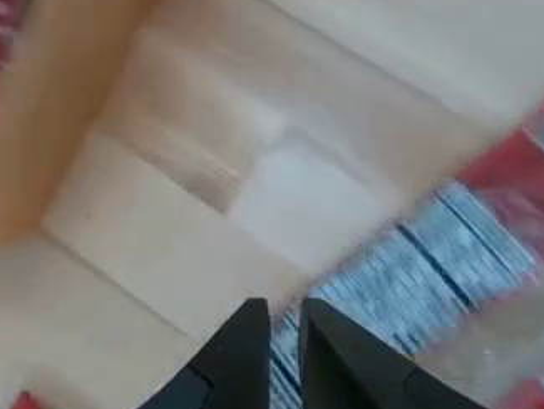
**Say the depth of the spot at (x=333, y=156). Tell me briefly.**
Maybe 20.3 centimeters.

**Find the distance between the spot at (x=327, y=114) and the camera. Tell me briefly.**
20.5 centimeters.

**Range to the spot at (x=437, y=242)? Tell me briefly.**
Around 19.1 centimeters.

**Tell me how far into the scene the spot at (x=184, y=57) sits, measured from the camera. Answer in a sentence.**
The spot at (x=184, y=57) sits about 21.1 centimeters away.

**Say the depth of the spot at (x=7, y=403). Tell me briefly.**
Close to 19.2 centimeters.

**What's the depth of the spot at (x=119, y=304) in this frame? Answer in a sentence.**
That's 19.6 centimeters.

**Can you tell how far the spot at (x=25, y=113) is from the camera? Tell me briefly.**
Around 17.2 centimeters.

